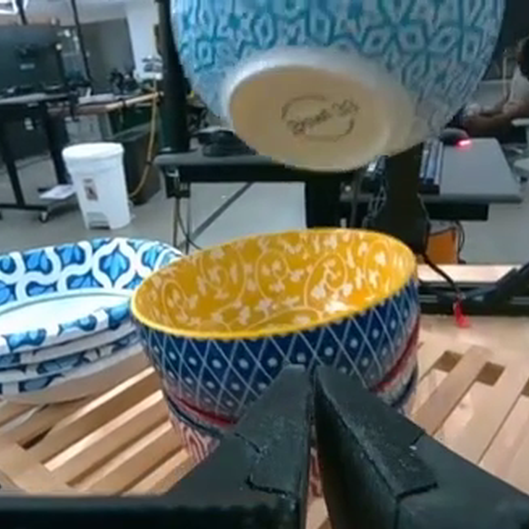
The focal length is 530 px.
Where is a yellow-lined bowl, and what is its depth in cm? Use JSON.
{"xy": [275, 308], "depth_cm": 28.2}
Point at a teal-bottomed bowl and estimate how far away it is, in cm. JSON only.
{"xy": [332, 73], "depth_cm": 14.9}
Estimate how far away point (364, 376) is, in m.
0.190
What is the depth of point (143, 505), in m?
0.035
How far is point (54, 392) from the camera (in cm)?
30.3
